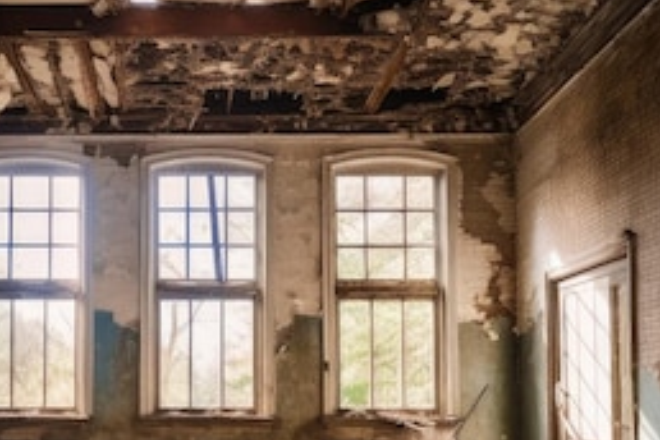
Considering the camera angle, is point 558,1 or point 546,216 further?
point 546,216

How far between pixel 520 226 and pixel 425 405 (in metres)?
1.80

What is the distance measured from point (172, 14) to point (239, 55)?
1317 millimetres

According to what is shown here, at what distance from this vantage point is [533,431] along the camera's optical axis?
26.9ft

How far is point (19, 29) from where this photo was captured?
6.12 m

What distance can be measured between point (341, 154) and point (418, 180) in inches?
30.7

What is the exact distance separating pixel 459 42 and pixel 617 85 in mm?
1245

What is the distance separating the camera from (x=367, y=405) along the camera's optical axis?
8.47 meters

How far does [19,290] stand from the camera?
814cm

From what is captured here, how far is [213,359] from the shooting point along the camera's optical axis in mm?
8377

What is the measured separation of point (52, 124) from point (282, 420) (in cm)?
342

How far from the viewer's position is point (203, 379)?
8.33 meters

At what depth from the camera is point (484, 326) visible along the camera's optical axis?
28.5ft

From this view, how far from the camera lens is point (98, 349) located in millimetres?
8122

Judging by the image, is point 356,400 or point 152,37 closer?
point 152,37

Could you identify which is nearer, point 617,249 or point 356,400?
point 617,249

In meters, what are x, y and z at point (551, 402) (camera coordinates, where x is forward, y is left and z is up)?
(7.80, -1.76, -1.49)

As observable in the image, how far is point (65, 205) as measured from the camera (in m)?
8.42

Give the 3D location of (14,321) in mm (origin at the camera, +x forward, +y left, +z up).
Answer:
(8128, 2860, -903)

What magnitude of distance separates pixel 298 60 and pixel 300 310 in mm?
2247

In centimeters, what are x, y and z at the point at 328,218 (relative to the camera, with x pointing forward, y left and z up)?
(865, 3, 0)

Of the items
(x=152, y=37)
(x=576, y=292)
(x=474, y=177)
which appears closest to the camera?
(x=152, y=37)

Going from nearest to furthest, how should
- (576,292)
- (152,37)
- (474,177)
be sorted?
(152,37)
(576,292)
(474,177)
